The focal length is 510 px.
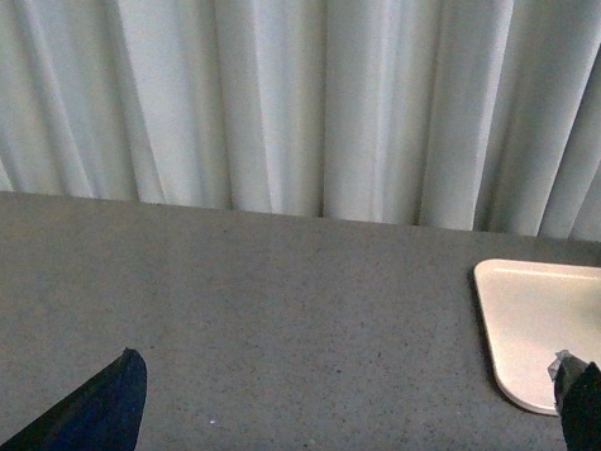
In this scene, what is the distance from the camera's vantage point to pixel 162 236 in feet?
2.175

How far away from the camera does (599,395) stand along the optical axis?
83 mm

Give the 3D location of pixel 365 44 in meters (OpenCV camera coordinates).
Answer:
(0.072, -0.200, 0.578)

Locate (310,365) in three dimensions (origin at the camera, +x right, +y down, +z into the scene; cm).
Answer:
(0.9, 12.4, 44.1)

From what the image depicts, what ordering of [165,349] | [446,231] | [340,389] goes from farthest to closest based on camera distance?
1. [446,231]
2. [165,349]
3. [340,389]

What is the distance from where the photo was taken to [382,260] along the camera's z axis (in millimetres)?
613

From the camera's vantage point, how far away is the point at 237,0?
22.36 inches

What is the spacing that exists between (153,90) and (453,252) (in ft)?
1.399

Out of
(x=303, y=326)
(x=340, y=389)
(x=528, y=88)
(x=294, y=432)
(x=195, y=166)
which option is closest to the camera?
(x=294, y=432)

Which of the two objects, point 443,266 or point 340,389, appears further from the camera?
point 443,266

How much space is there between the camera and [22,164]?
77.0 cm

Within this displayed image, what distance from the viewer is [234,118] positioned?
655 millimetres

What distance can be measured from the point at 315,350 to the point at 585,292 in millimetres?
315

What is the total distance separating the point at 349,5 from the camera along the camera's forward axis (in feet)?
1.840

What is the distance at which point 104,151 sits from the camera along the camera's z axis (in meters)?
0.736

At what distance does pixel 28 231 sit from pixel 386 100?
1.627 feet

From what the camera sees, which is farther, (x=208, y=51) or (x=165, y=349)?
(x=208, y=51)

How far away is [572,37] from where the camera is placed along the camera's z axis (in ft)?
1.735

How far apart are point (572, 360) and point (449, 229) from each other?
24.18 inches

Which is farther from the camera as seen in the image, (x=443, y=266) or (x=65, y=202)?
(x=65, y=202)

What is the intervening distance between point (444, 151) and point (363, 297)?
0.716 feet

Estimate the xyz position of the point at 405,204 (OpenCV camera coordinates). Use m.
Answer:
(0.145, -0.028, 0.702)

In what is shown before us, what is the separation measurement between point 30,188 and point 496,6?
0.694 metres
